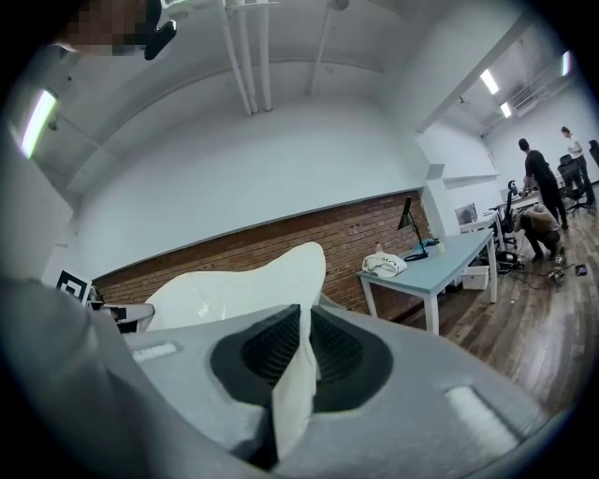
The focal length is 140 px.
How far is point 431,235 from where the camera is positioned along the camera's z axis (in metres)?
1.470

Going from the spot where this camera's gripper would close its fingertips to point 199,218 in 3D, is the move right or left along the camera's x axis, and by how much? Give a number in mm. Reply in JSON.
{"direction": "left", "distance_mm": 866}

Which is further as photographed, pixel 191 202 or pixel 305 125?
pixel 305 125

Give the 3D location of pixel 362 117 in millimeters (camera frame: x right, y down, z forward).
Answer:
(784, -1564, 1462)

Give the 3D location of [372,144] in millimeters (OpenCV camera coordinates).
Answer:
(814, -1067, 1387)

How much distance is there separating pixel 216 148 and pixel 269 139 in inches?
20.45

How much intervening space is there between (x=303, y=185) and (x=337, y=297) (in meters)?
1.055

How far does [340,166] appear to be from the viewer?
4.179ft

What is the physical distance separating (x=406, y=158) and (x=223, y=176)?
2103 mm

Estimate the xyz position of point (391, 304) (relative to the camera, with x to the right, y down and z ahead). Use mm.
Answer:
(939, 732, 1274)

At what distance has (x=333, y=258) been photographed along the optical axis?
4.207ft

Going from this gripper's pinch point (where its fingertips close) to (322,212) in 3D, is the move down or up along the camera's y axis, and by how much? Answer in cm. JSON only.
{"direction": "up", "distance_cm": 27.3}

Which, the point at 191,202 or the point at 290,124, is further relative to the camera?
the point at 290,124

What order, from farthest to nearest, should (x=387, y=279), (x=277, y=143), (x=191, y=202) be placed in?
1. (x=277, y=143)
2. (x=191, y=202)
3. (x=387, y=279)

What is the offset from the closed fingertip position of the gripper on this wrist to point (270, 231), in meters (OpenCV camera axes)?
(-0.292, -0.091, 1.150)

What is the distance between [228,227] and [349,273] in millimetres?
1142

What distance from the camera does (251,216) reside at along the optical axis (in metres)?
1.105

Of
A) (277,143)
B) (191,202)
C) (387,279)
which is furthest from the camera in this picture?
(277,143)

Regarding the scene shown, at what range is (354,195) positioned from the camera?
4.082 ft

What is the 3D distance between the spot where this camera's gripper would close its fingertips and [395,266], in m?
0.973

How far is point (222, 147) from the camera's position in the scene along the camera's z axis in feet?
3.690

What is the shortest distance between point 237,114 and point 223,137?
1.203 feet

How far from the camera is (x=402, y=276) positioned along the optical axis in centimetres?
77.3

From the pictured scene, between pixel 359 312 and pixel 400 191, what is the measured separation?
1352mm

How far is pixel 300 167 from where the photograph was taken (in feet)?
3.998

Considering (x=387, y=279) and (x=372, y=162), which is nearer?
(x=387, y=279)

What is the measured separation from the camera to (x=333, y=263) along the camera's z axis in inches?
50.23
